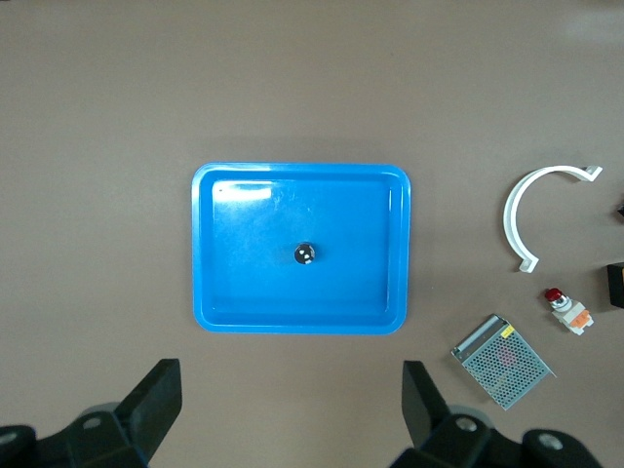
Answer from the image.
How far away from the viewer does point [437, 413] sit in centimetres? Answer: Approx. 11.4cm.
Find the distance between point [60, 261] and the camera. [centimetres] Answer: Approx. 61.1cm.
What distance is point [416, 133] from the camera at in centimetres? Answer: Approx. 60.4cm.
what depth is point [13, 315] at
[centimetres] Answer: Approx. 61.7cm.
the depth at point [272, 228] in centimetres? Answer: Approx. 61.1cm.
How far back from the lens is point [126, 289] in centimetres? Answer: Approx. 61.7cm.
